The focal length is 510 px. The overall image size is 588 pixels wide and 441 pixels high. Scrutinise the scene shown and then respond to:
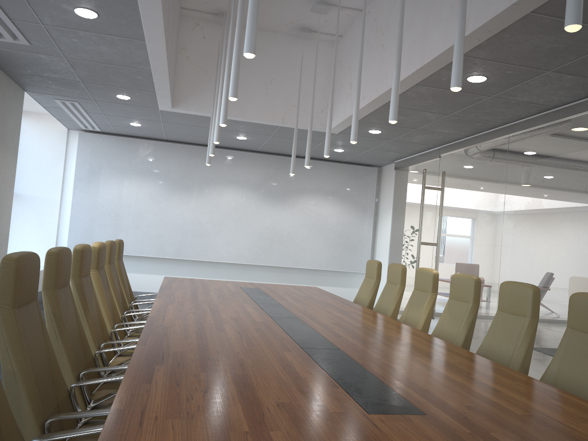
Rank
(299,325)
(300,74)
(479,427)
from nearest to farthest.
(479,427), (299,325), (300,74)

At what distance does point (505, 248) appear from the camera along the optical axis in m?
7.13

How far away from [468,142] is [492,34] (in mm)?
4099

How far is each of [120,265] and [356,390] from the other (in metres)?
4.68

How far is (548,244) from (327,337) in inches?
154

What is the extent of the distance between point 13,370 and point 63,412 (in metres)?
0.56

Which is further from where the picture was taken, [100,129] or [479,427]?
[100,129]

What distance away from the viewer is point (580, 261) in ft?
18.9

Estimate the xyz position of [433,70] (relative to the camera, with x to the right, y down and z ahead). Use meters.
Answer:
(1.47, -1.58, 5.37)

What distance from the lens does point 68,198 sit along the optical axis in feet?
35.1

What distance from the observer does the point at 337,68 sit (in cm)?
844

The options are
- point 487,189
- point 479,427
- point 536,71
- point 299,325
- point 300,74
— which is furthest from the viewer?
point 300,74

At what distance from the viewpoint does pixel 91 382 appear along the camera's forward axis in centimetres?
288

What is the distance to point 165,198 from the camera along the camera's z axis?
10907 mm

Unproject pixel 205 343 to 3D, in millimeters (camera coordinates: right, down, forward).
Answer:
(-552, 767, 3187)

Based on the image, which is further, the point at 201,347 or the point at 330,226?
the point at 330,226

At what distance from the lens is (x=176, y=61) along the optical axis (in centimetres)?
808

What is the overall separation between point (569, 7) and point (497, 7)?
1933mm

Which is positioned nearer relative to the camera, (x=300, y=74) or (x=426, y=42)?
(x=426, y=42)

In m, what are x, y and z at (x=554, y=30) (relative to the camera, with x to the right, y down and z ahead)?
(2.16, -1.57, 4.23)

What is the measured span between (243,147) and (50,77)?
15.7ft

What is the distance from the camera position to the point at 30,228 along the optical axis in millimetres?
10485

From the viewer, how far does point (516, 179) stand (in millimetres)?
7032
